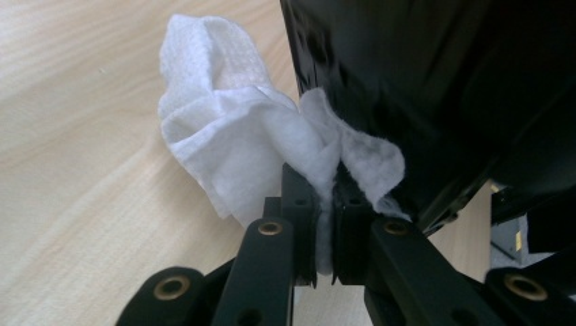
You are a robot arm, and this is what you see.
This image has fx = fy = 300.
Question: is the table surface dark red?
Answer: no, it's pale wood-look

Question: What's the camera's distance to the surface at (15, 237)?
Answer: ~11.7 cm

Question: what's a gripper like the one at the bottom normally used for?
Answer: grasping and moving objects

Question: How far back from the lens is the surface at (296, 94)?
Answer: ~22.2 cm

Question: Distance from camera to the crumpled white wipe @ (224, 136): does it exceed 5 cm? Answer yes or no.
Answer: yes

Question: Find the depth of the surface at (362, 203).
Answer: ~7.7 cm

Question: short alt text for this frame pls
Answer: Black gripper holding a white cloth beside a glossy black object

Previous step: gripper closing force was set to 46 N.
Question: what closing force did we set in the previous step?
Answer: The closing force was set to 46 N.

